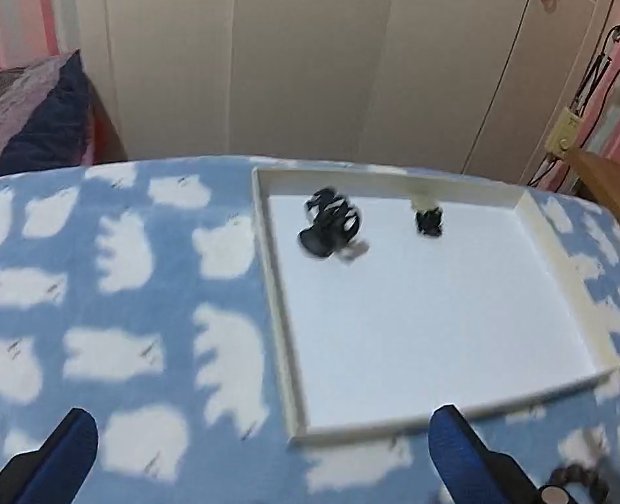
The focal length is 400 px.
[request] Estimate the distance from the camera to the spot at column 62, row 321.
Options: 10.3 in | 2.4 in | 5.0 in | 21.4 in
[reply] 10.3 in
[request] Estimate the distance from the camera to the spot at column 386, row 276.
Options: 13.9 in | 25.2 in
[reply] 13.9 in
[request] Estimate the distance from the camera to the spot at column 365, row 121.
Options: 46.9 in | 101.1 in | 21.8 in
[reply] 46.9 in
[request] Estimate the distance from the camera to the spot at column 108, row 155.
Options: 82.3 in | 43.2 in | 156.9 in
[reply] 43.2 in
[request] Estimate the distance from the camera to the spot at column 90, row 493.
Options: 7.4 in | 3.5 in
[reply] 7.4 in
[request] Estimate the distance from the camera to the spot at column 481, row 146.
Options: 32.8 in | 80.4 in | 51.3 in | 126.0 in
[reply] 51.3 in
